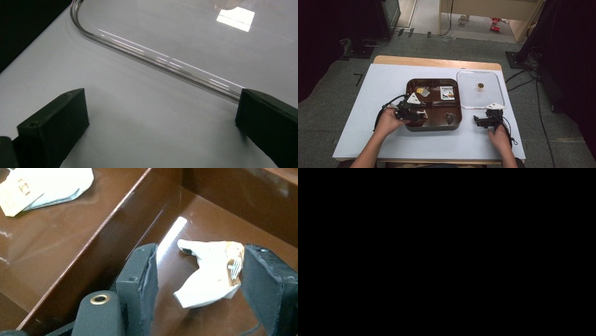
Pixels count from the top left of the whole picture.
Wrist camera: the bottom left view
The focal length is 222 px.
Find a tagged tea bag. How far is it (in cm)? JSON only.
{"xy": [41, 181], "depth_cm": 14.9}
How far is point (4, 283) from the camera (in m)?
0.13
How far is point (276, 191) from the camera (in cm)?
11.5
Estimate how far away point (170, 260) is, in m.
0.14
